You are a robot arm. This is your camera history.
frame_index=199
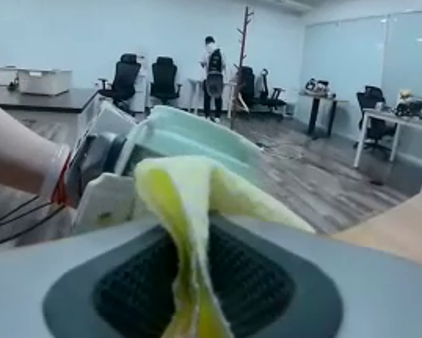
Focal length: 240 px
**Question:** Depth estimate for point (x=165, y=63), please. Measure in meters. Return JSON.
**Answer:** {"result_m": 4.38}

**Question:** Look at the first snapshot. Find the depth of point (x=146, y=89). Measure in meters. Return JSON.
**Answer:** {"result_m": 4.45}

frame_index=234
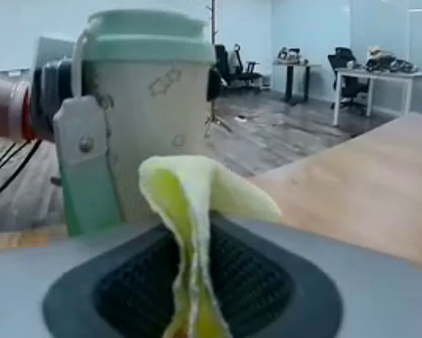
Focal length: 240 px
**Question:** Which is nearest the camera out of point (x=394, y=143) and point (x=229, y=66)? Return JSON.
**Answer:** {"result": "point (x=394, y=143)"}

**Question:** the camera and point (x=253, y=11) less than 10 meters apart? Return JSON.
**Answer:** {"result": true}

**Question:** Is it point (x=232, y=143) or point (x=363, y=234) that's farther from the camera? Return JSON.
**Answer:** {"result": "point (x=232, y=143)"}

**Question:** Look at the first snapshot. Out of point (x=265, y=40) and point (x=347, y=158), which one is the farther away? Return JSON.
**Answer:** {"result": "point (x=265, y=40)"}

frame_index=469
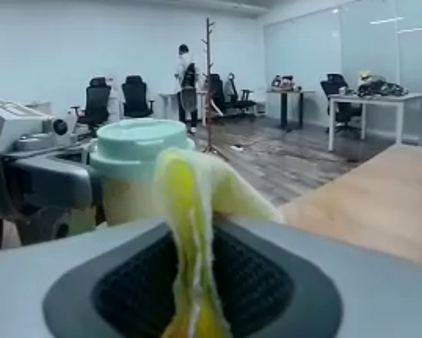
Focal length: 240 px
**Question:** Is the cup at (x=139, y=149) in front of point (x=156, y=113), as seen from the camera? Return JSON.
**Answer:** {"result": true}

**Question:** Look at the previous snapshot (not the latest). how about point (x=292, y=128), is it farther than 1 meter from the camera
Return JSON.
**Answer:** {"result": true}

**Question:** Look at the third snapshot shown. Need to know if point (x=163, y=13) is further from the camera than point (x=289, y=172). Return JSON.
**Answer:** {"result": true}

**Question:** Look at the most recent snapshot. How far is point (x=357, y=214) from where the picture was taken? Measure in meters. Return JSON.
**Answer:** {"result_m": 0.42}

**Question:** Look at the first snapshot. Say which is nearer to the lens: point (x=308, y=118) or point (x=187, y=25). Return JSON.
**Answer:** {"result": "point (x=187, y=25)"}

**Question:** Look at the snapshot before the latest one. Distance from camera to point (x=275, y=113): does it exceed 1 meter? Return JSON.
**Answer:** {"result": true}

